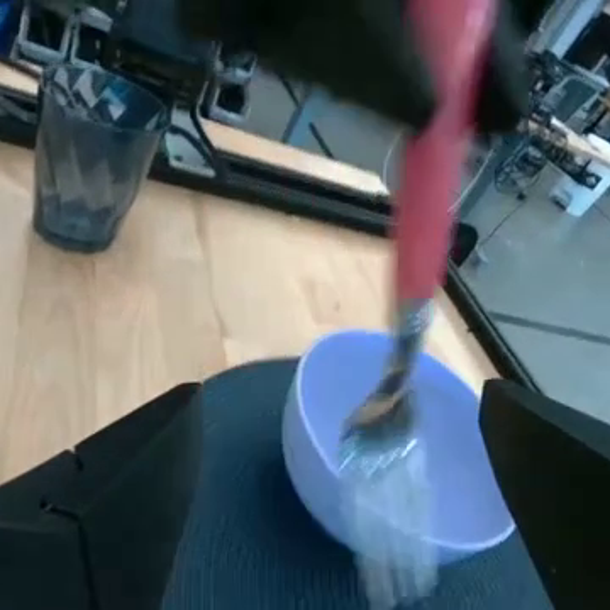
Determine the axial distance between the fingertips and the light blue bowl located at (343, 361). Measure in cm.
Around 21.9 cm forward.
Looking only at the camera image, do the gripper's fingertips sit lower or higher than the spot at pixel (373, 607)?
In the camera image, the gripper's fingertips appear higher than the spot at pixel (373, 607).
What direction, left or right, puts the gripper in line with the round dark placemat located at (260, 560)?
The answer is left.
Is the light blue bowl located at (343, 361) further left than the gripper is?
No.
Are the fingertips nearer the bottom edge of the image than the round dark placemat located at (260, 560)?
No.
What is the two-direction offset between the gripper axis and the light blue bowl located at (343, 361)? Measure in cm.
Shift 2.4 cm right and 9.9 cm down.
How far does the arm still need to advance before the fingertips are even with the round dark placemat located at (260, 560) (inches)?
5.3 in forward.
